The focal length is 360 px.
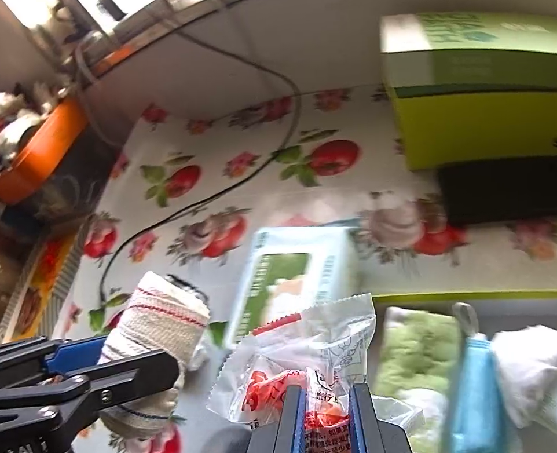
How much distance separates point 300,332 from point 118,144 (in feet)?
2.218

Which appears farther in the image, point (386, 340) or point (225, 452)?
point (225, 452)

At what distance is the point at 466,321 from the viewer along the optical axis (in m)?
0.226

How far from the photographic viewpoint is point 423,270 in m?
0.294

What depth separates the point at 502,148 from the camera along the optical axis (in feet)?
1.024

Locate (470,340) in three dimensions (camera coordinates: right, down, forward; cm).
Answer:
(13.0, 7.4, 20.7)

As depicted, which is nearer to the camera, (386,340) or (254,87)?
(386,340)

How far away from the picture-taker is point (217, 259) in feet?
1.352

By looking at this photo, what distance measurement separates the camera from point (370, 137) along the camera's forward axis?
1.426ft

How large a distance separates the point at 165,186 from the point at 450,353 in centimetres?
48.8

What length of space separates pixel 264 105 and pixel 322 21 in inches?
7.22

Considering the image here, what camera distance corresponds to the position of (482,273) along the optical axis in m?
0.268

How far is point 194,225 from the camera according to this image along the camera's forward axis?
470mm

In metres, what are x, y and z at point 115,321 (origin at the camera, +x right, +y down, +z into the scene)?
(-0.224, 0.116, 0.436)

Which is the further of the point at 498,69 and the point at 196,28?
the point at 196,28

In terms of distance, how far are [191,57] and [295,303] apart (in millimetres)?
456

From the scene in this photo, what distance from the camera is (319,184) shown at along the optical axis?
41.6 centimetres

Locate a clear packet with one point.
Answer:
[300,366]
